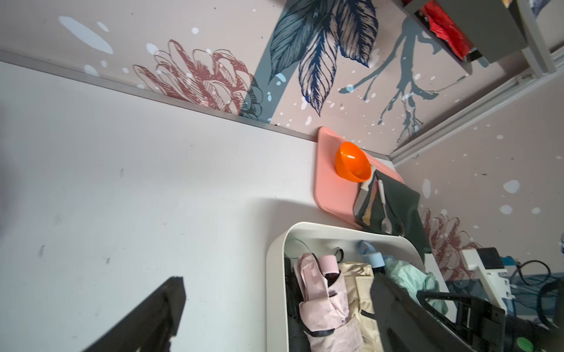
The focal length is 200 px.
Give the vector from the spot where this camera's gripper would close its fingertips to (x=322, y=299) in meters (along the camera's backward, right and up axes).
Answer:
(-0.146, 0.054, -0.096)

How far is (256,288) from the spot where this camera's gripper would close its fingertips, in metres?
0.260

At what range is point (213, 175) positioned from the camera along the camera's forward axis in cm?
37.2

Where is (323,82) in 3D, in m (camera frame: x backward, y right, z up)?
(-0.494, 0.112, 0.209)

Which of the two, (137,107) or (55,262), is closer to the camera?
(55,262)

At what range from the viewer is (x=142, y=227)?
0.281m

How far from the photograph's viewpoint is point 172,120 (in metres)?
0.381

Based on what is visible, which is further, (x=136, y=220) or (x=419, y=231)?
(x=419, y=231)

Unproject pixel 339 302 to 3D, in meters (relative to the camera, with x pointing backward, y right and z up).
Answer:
(-0.251, 0.078, -0.155)

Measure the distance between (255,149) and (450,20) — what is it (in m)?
0.358

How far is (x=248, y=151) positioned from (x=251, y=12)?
0.238 m

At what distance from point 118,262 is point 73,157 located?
155mm

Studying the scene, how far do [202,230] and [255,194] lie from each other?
0.119 meters

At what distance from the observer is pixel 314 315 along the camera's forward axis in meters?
0.236

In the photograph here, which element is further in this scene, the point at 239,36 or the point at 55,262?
the point at 239,36

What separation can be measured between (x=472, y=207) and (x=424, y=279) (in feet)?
1.373

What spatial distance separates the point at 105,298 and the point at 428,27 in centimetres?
49.1

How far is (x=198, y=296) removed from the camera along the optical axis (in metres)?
0.277

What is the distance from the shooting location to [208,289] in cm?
28.6

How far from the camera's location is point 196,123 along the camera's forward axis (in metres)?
0.406

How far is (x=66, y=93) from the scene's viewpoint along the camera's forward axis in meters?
0.310

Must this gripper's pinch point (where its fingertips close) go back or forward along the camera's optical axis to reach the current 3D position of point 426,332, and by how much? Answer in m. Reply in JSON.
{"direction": "back", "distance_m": 0.033}

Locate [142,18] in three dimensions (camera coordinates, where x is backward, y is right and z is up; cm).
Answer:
(-32.0, -22.0, 23.3)

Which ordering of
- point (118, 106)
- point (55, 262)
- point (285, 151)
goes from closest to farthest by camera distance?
point (55, 262)
point (118, 106)
point (285, 151)

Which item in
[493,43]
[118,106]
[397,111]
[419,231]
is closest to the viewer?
[493,43]

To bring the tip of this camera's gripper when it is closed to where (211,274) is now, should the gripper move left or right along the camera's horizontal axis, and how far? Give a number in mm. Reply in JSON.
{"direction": "left", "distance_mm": 101}

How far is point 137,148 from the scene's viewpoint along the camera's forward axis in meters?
0.326
